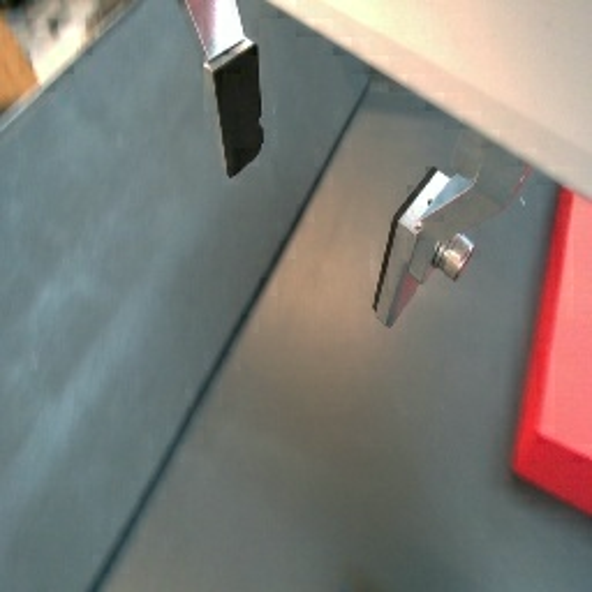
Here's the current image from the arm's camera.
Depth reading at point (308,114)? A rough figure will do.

393 millimeters

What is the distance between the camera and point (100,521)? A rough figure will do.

250 millimeters

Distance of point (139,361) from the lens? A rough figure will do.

278 millimeters

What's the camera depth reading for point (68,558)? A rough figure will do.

239 millimeters

